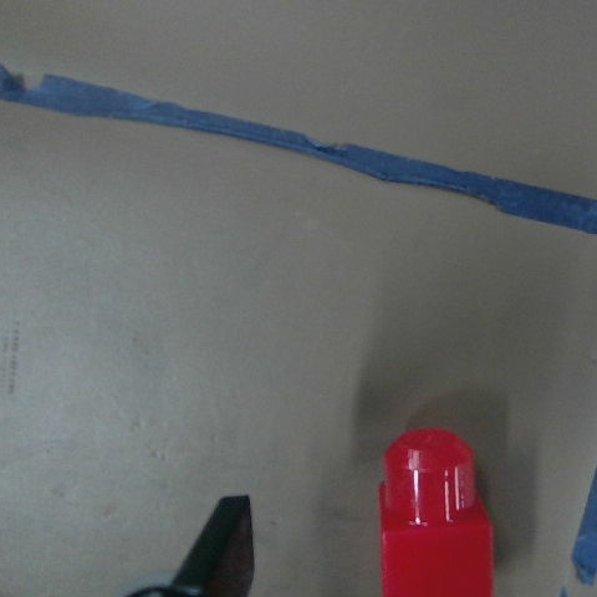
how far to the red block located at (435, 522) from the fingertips 5mm
